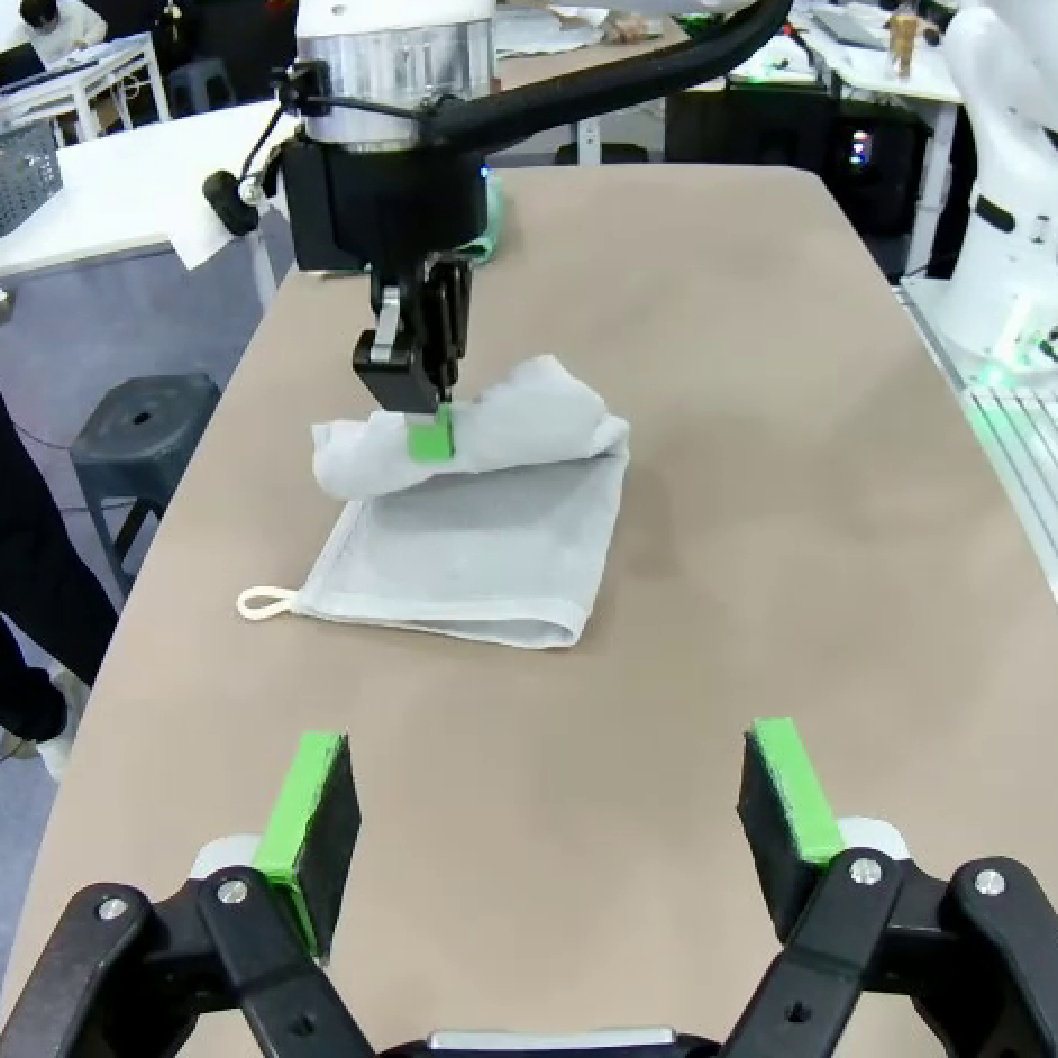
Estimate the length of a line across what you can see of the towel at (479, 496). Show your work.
Actual size ≈ 19.1 cm
Edge pixels: (317, 479), (619, 511)
Size in the image = sqrt((619 - 317)^2 + (511 - 479)^2) = 304 px
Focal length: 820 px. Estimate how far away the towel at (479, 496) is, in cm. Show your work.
Distance from the camera = focal length * actual size / size in the image = 820 * 19.1 / 304 = 51.5 cm
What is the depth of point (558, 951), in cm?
33.3
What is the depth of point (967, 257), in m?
0.821
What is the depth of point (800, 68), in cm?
182.7
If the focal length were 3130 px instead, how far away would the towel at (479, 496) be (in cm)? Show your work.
Distance from the camera = focal length * actual size / size in the image = 3130 * 19.1 / 304 = 196.7 cm
